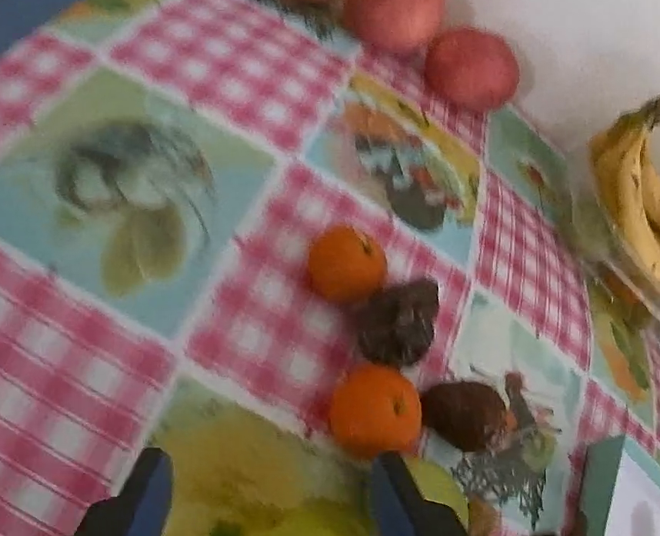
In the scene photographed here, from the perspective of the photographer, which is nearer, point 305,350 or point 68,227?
point 68,227

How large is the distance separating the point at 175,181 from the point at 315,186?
74 mm

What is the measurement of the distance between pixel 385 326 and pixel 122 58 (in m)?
0.200

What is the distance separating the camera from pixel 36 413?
0.454 ft

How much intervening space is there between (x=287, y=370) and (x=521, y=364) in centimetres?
15.6

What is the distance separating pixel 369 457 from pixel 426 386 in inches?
2.42

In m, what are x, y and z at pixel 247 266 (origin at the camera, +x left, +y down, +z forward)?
(0.037, -0.001, 0.209)

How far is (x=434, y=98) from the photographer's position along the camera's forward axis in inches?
14.22

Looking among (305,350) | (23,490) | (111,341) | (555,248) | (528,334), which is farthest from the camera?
(555,248)

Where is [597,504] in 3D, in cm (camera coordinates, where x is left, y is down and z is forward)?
(-17.1, 13.6, 23.2)

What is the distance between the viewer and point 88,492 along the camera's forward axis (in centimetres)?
13.6

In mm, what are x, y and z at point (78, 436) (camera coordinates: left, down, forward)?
(89, 58, 143)

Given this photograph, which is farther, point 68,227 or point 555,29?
point 555,29

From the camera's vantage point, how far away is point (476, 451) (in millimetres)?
210

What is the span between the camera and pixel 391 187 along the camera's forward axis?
0.274m

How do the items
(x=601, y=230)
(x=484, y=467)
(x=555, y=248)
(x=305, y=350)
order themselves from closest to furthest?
(x=305, y=350) < (x=484, y=467) < (x=601, y=230) < (x=555, y=248)

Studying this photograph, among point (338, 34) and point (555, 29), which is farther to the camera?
point (555, 29)

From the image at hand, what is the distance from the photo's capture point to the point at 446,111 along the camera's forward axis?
36.3cm

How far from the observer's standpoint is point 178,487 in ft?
0.501

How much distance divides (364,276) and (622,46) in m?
0.378

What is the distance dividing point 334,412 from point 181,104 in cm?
17.2

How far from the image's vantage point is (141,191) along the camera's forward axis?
0.199 metres

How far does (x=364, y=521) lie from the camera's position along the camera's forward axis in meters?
0.181
